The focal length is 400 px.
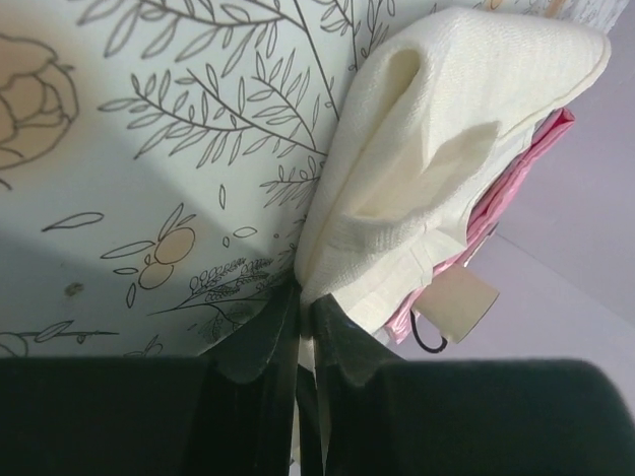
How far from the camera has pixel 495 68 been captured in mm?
131

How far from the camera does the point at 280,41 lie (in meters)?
0.07

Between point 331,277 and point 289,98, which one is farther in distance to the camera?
point 331,277

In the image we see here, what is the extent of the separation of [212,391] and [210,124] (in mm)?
50

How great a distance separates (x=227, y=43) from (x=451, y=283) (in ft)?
1.64

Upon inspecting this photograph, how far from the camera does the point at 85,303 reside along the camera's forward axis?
72mm

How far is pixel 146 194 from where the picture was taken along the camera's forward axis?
6.7cm

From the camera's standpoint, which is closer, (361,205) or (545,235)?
(361,205)

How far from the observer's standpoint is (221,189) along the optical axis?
82 mm

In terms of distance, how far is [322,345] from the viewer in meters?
0.09

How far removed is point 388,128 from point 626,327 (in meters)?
1.06

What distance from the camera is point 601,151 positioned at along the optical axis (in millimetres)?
574

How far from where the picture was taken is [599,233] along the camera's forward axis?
0.72 m

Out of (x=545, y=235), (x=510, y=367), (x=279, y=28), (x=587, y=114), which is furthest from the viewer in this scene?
(x=545, y=235)

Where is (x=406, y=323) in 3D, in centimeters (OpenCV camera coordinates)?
(13.3, 12.7, 59.4)

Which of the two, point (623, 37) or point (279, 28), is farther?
point (623, 37)

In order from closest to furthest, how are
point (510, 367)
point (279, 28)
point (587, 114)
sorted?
point (510, 367), point (279, 28), point (587, 114)

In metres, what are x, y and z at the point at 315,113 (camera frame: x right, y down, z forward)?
(0.000, -0.029, 0.091)

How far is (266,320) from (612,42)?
0.54m

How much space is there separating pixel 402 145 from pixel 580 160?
0.64 meters

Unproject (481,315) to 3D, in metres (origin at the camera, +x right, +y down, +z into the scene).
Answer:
(0.202, 0.095, 0.493)

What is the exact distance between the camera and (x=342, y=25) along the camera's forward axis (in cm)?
7.9

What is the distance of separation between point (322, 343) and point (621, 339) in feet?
3.49
